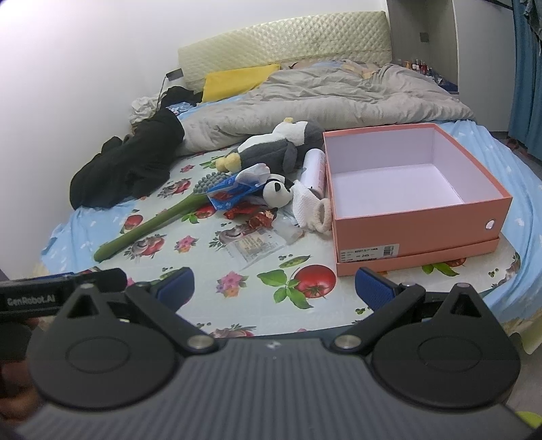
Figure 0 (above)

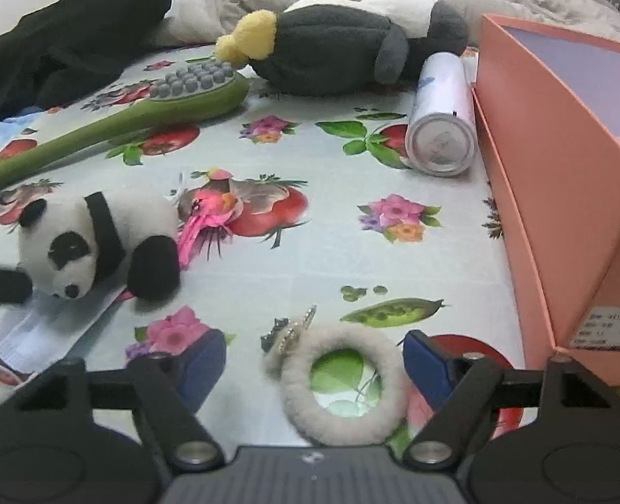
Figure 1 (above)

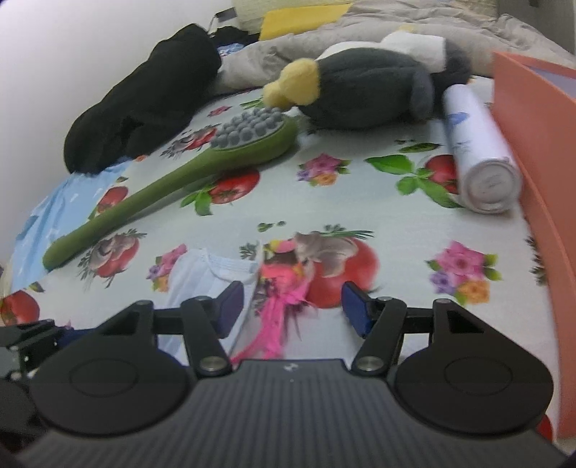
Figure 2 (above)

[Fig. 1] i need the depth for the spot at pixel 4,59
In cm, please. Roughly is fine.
49
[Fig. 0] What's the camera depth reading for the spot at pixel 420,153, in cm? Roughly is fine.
58
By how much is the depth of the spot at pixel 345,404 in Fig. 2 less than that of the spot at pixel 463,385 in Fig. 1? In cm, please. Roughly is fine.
4
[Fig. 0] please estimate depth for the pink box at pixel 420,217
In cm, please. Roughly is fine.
31
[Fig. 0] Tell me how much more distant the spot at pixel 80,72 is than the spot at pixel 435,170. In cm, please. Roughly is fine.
65
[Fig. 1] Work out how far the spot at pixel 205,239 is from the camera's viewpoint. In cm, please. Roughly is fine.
27
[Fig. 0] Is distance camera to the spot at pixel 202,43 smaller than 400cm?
yes
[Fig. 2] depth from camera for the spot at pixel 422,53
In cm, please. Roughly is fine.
27
